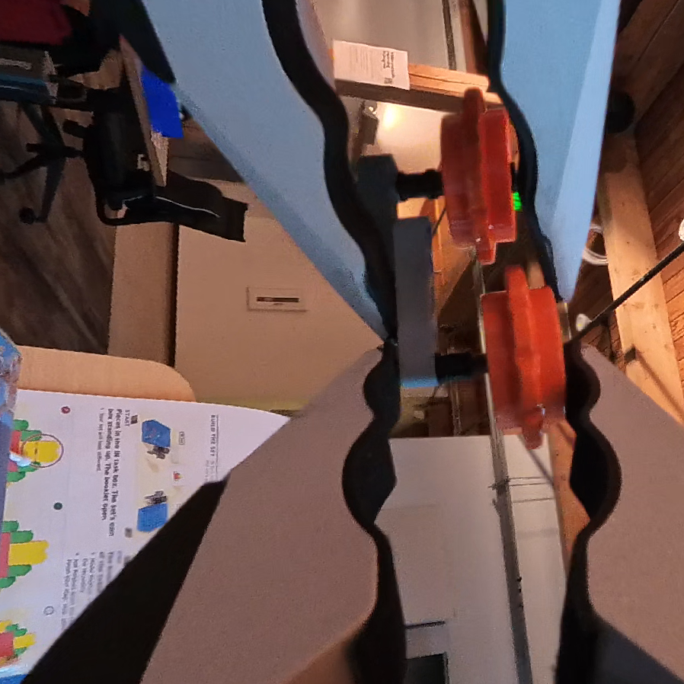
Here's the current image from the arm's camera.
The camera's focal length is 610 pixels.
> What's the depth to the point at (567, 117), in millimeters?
106 millimeters
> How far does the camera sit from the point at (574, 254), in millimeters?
124 millimeters
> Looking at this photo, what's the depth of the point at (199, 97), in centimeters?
11.7 centimeters
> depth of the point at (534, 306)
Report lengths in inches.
4.7 inches
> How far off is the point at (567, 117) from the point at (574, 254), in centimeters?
2.9 centimeters
